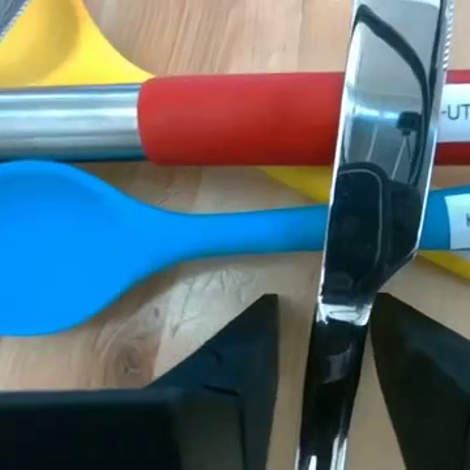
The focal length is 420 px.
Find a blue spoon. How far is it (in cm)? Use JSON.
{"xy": [35, 242], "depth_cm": 10.3}
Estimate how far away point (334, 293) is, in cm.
9.0
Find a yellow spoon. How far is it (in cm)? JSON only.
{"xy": [80, 60], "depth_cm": 11.3}
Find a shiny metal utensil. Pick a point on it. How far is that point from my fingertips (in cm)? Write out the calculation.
Where the fingertips would meet: at (329, 313), depth ≈ 11.0 cm
Shiny metal utensil: at (398, 51), depth ≈ 8.2 cm
Ahead = object depth − fingertip depth = 8.2 − 11.0 = -2.8 cm
Right of the fingertips ≈ 1.1 cm
Down from the fingertips ≈ -5.6 cm
Total distance = √(ahead² + right² + down²) = √((-2.8)² + 1.1² + (-5.6)²) = 6.4 cm
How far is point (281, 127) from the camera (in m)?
0.094
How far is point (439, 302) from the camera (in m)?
0.112
